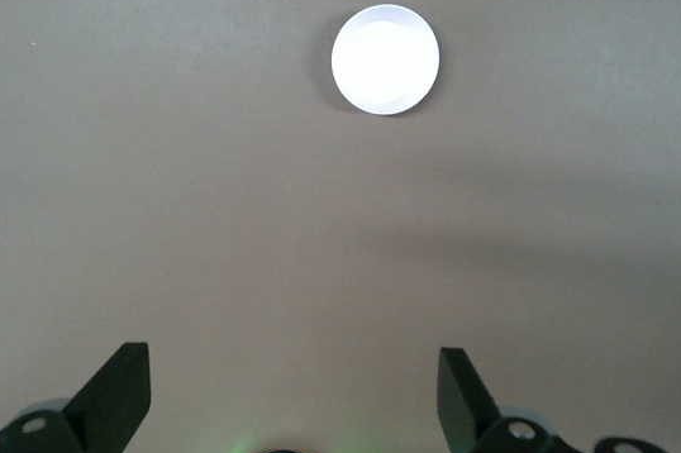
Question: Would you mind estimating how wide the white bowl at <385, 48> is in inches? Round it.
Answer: Around 5 in.

